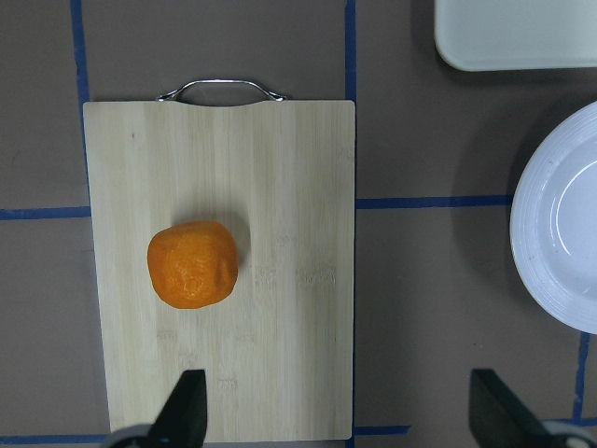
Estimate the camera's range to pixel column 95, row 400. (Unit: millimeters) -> around 443 mm
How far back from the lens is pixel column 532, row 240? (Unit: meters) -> around 0.394 m
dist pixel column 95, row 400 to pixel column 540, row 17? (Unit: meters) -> around 0.564 m
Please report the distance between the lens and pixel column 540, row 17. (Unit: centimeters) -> around 38.5 cm
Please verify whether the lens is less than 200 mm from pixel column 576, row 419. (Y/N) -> N
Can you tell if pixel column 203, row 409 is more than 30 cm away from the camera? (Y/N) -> N
